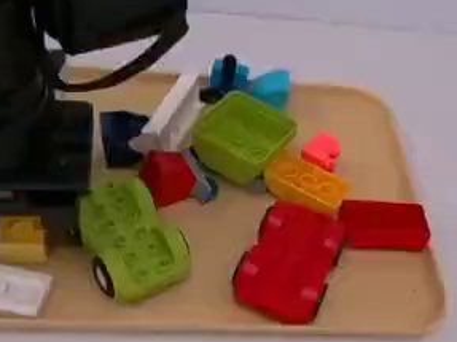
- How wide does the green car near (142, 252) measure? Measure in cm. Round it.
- 6 cm
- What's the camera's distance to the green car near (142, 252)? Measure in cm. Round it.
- 42 cm
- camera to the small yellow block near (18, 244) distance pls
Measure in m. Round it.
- 0.41 m
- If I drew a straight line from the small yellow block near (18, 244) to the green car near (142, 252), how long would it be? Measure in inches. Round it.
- 3 in
